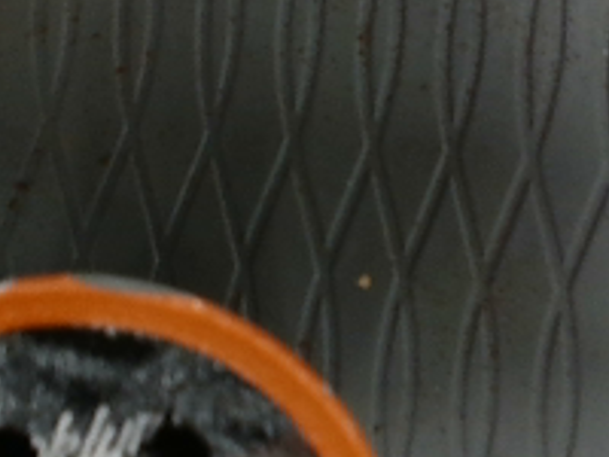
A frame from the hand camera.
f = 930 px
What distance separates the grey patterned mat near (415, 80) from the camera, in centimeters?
Around 11.4 centimeters
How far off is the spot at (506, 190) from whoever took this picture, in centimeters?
Around 11.5 centimeters
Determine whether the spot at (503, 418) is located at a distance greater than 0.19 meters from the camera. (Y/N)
N
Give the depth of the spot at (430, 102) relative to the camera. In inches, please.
Around 4.5 inches
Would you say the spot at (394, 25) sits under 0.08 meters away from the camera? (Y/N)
N
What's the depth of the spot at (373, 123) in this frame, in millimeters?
Around 115 millimeters
